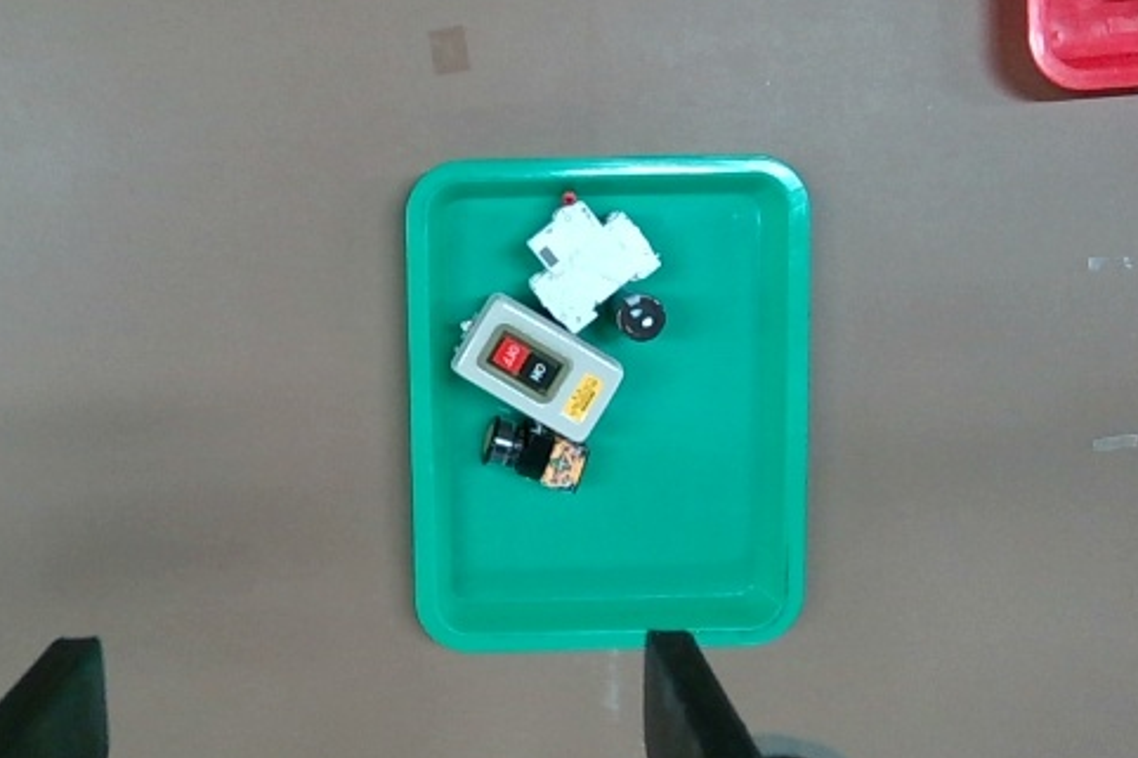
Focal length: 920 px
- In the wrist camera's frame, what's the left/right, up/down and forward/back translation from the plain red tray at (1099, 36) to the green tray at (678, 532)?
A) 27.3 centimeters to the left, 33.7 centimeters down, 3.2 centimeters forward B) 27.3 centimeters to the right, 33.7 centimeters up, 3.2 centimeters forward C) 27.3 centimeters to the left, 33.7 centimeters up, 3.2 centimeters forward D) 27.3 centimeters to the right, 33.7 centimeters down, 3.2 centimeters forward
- A) 27.3 centimeters to the left, 33.7 centimeters down, 3.2 centimeters forward
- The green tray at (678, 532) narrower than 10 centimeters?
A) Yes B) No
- B) No
